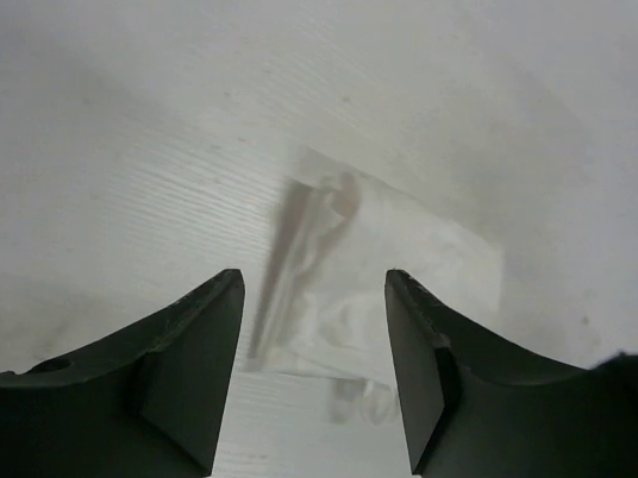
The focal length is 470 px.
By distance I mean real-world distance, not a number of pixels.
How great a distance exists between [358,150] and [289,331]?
118mm

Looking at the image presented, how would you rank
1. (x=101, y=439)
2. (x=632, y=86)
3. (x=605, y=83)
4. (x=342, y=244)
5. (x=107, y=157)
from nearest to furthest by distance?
(x=101, y=439) < (x=107, y=157) < (x=342, y=244) < (x=605, y=83) < (x=632, y=86)

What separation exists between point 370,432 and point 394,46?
25.1 cm

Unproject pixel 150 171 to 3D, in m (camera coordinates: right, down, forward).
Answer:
(-0.079, -0.032, 0.218)

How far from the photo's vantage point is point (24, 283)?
18.9 cm

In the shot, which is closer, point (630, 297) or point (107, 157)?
point (107, 157)

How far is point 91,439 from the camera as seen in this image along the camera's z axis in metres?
0.060

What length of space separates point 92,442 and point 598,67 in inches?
22.32

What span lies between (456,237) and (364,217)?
0.088 metres

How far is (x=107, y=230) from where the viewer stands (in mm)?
207

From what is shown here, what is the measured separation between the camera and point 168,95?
223 mm

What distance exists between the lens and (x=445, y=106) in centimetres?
33.6

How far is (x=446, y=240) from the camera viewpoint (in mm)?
332

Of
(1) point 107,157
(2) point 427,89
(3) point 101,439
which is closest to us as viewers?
(3) point 101,439

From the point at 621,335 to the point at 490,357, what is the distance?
0.515 meters

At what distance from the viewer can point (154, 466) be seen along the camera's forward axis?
81mm

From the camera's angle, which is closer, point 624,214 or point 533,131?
point 533,131

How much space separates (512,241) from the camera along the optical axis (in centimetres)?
37.8

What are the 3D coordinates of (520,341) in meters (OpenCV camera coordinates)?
(0.167, 0.085, 0.382)

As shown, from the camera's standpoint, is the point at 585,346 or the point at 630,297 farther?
the point at 630,297

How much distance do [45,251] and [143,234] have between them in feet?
0.131

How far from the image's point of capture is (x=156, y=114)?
22.0 cm

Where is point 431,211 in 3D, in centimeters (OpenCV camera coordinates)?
(7.9, -2.0, 32.4)
